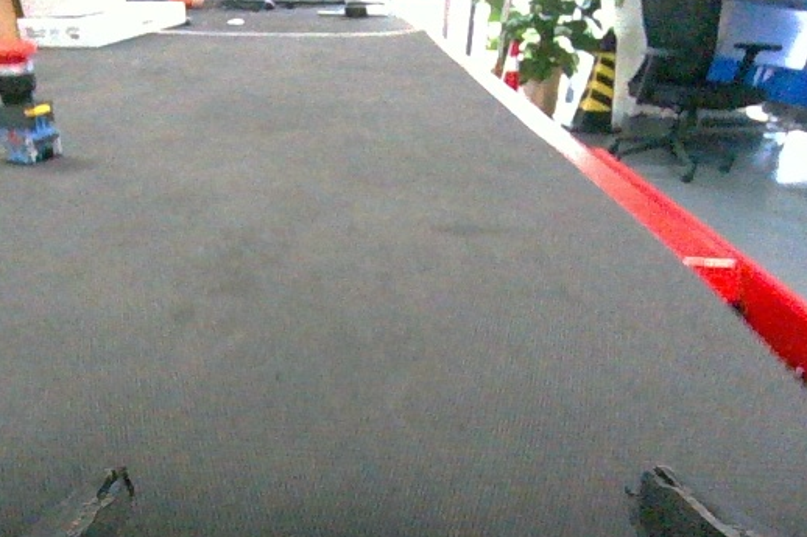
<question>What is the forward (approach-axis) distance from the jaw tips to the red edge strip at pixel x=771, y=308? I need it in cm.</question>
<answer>19.7 centimetres</answer>
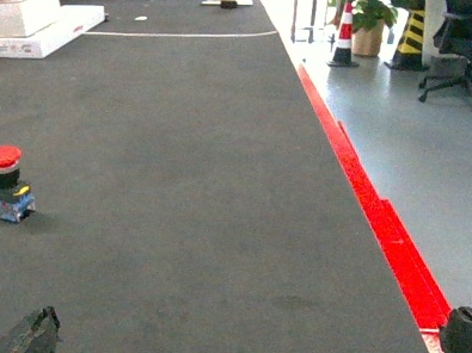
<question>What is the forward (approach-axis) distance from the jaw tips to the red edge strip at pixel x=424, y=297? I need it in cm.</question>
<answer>26.8 centimetres</answer>
